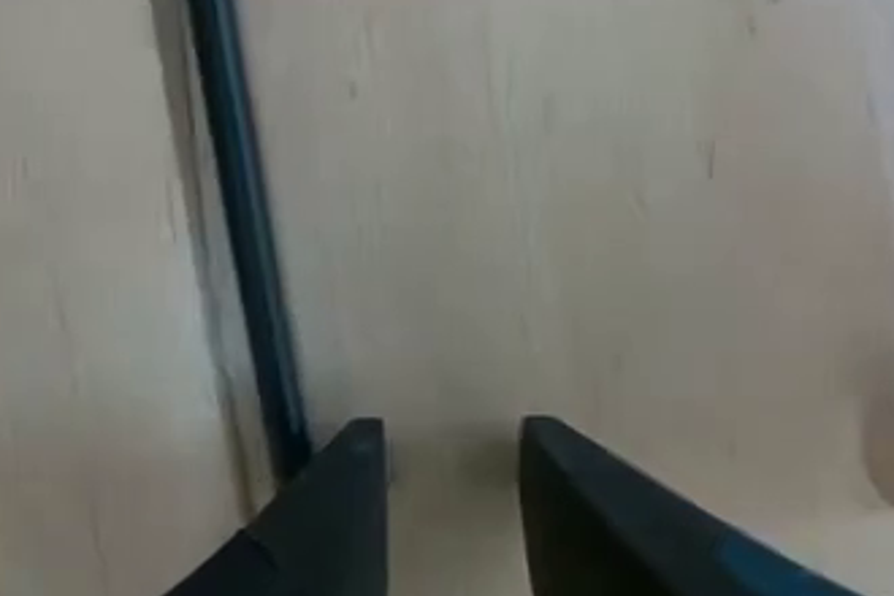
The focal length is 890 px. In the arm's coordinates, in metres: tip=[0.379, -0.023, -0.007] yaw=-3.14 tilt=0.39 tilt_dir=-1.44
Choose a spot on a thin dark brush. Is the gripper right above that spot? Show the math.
Thin dark brush: pixel (234, 158)
Where the gripper would land: (469, 461)
Gap right in the image ≈ -0.030 m
Gap up in the image ≈ 0.038 m
Image right, in the arm's axes = (cos(yaw), sin(yaw)) = (cos(-3.14), sin(-3.14)) = (-1.000, -0.002)
Image up, in the arm's axes = (-sin(yaw), cos(yaw)) = (0.002, -1.000)
Move = gap right × image right + gap up × image up = -0.030 × (-1.000, -0.002) + 0.038 × (0.002, -1.000) = (0.030, -0.038) m
New position = tip + move = (0.379, -0.023) + (0.030, -0.038) = (0.409, -0.061) m
Distance to move = √(0.030² + (-0.038)²) = 0.048 m
Lined up (within 0.02 m)? 0.048 ≥ 0.02, so no
